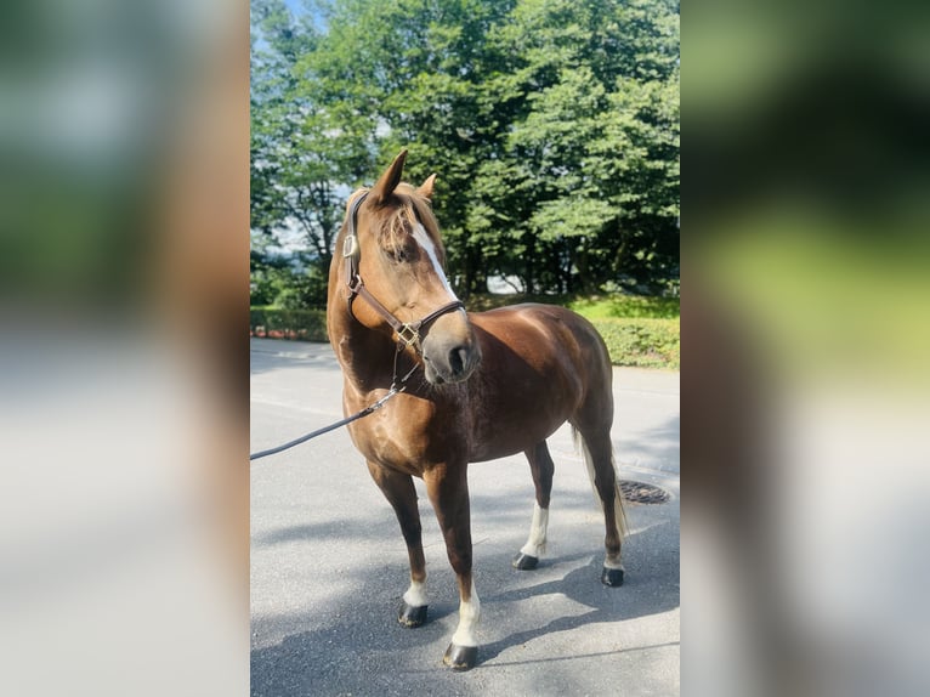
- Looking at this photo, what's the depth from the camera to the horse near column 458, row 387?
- It's 9.4 feet away.
